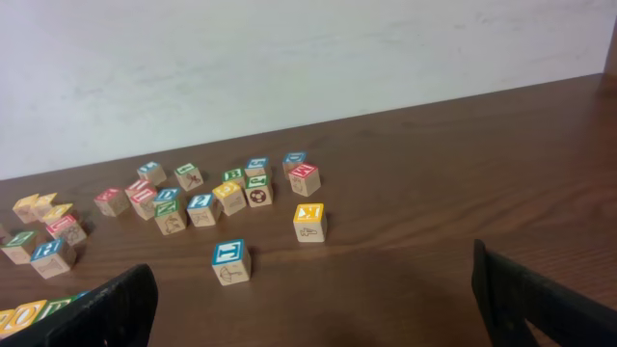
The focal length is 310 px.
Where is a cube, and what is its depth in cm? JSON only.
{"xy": [54, 255], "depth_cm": 36.1}
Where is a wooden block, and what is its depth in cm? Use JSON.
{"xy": [228, 192], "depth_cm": 40.6}
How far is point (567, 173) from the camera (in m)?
0.366
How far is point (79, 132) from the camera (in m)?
0.619
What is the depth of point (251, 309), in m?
0.286
